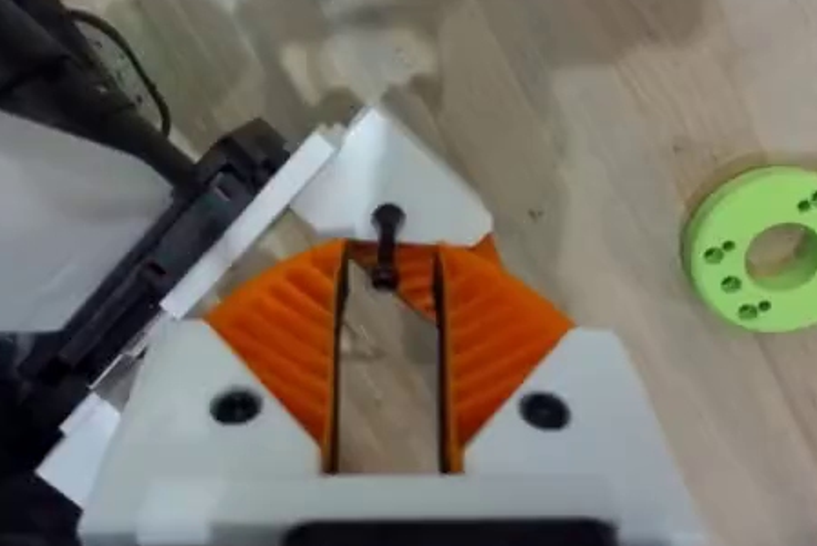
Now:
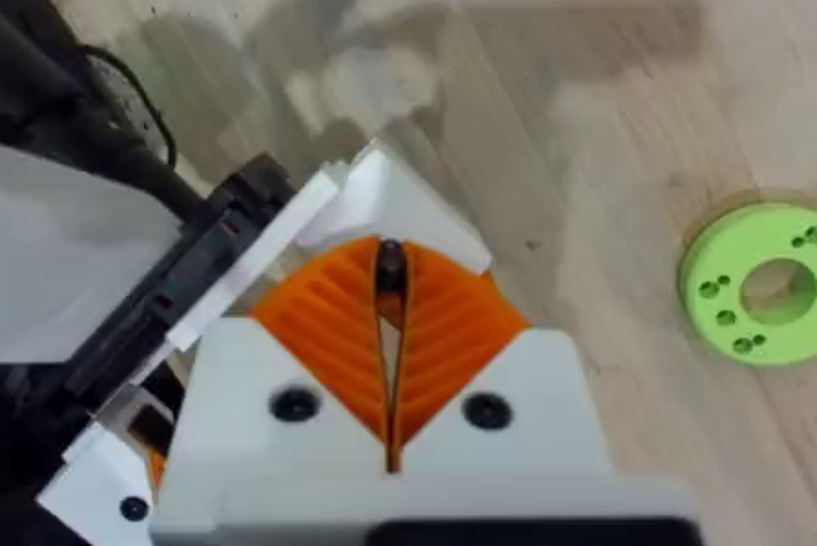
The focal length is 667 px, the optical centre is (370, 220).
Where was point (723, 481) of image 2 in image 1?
[727, 449]
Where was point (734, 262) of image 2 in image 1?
[739, 227]
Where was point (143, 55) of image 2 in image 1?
[136, 26]
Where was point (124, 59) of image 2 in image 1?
[115, 26]
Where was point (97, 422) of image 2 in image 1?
[95, 393]
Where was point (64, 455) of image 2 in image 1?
[62, 427]
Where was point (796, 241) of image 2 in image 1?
[802, 205]
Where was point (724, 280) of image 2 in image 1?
[729, 246]
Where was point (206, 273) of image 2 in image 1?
[197, 241]
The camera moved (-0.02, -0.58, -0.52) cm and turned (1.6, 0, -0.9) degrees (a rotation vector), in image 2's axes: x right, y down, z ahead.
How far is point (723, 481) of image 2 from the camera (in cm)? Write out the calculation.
In image 1: (727, 449)
Lens distortion: small
Without the rotation = (727, 449) rotated by (-1.6, 0, 0.9) degrees = (727, 476)
Shift in y = 476 - 481 = -5 px, too small to triangulate
Estimated depth: about 40.5 cm
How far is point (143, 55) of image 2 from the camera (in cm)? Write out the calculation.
In image 1: (136, 26)
Lens distortion: small
Without the rotation = (136, 26) rotated by (-1.6, 0, 0.9) degrees = (141, 42)
Shift in y = 42 - 55 = -13 px
Pixels from centre = 42 - 220 = -178 px
Depth = (focal length * move down - pixels from centre * move ahead) / shift = (667 * (-0.58) - (-178) * (-0.52)) / (-13) = (-386.86 - 92.56) / (-13) = -479.42 / (-13) = 36.9 cm
